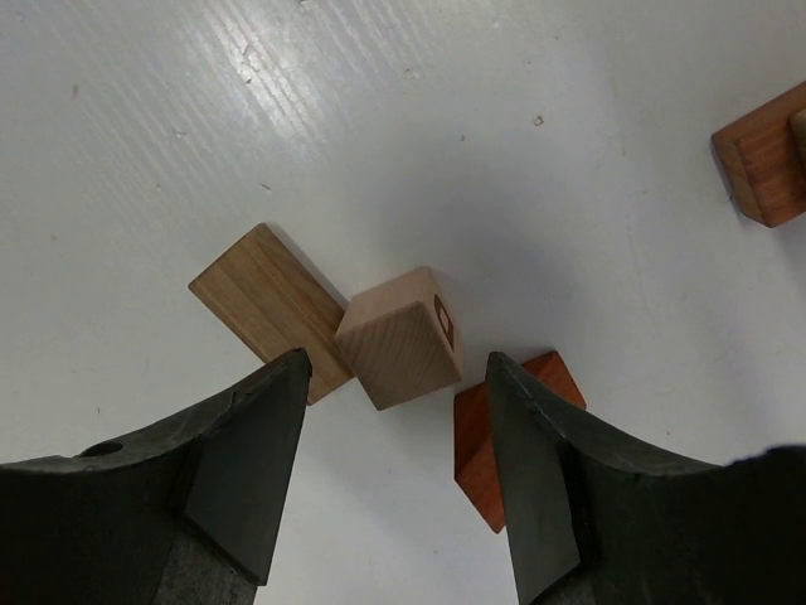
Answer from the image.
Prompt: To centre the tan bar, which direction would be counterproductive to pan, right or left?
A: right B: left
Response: A

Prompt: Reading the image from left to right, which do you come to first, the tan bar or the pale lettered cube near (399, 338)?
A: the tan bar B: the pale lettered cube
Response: A

